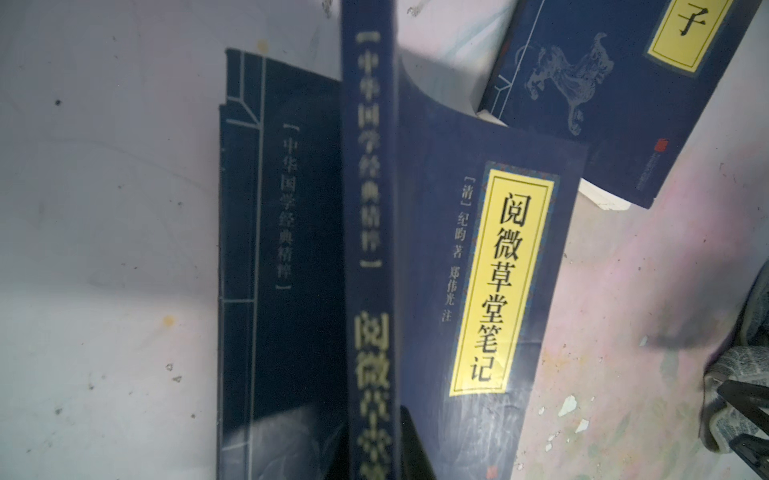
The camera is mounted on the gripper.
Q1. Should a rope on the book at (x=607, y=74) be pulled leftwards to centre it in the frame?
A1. yes

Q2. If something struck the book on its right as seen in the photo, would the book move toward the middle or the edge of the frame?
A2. the middle

